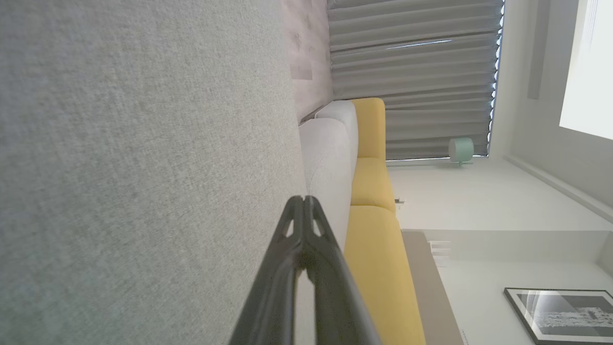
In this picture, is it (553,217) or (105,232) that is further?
(553,217)

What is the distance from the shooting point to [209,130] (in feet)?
0.556

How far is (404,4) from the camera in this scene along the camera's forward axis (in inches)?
116.81

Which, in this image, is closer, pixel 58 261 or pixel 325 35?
pixel 58 261

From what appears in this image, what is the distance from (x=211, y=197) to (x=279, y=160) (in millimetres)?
128

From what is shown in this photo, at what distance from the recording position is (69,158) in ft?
0.303

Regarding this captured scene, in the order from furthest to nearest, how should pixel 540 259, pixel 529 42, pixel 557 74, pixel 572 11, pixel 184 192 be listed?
pixel 529 42 > pixel 557 74 > pixel 572 11 > pixel 540 259 > pixel 184 192

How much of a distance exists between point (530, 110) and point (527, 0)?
112.8cm

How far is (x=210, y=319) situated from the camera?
16.1cm

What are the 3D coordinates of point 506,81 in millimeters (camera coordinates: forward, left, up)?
(2868, -2245, 1022)

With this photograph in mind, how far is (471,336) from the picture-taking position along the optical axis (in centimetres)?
128.0

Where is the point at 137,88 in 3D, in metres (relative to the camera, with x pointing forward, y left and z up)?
(0.121, 0.081, 0.041)

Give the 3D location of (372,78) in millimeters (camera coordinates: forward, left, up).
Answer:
(3298, -839, 1200)

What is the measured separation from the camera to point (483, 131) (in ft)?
10.375

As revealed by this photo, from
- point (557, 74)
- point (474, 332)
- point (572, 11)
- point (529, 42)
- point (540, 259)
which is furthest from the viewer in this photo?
point (529, 42)

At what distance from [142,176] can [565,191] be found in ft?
10.255

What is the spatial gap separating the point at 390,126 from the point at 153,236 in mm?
3585

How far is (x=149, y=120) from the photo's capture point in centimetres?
12.6

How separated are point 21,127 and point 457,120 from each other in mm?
3746

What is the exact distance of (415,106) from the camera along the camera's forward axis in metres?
3.284

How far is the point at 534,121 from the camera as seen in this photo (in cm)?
267.8

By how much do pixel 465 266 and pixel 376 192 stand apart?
81.1 cm

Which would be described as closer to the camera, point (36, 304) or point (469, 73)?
point (36, 304)
